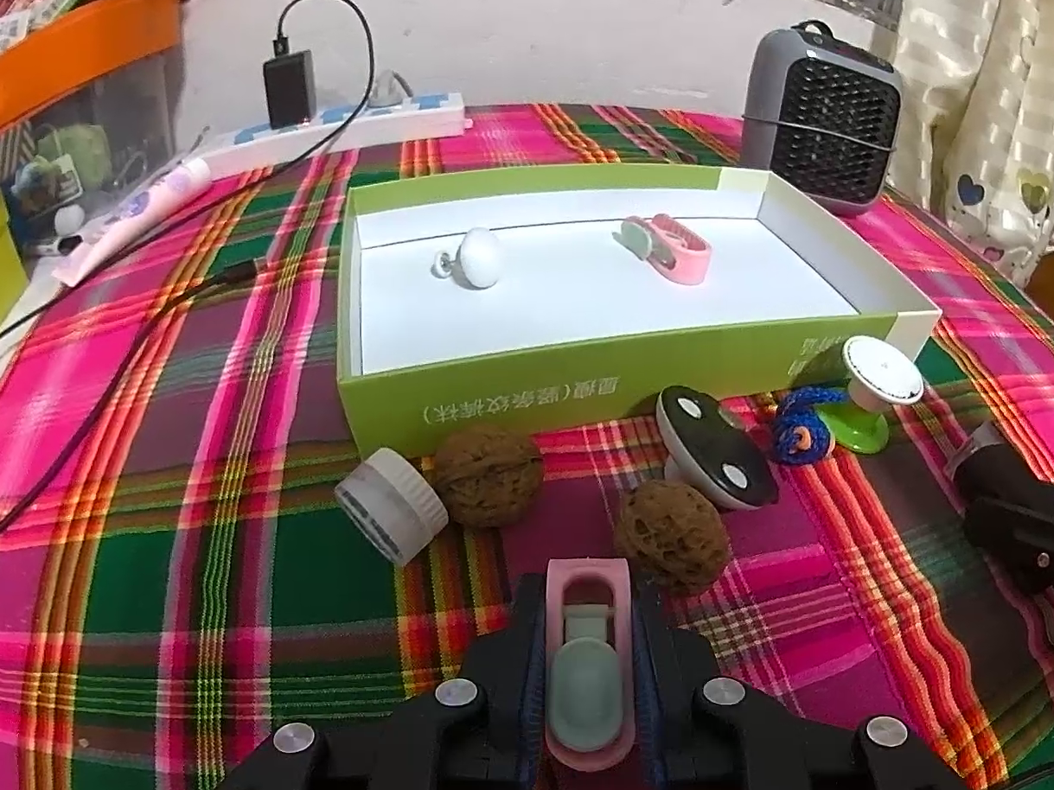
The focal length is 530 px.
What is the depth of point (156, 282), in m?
0.22
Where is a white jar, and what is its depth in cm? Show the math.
Pixel: (392, 503)
Opposite edges: (357, 466), (428, 544)
Size in the image = √((428 − 357)² + (544 − 466)²) = 105 px
Physical size ≈ 2.6 cm
Depth = focal length × physical size / size in the image = 530 × 2.6 / 105 = 13.1 cm
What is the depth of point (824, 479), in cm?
16.9
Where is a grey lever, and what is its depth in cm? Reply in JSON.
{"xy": [587, 678], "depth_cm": 9.6}
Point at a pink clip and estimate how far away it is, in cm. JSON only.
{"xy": [670, 249], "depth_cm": 22.7}
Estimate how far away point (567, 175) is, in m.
0.24
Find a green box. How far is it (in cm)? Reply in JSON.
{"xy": [498, 383], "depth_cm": 14.4}
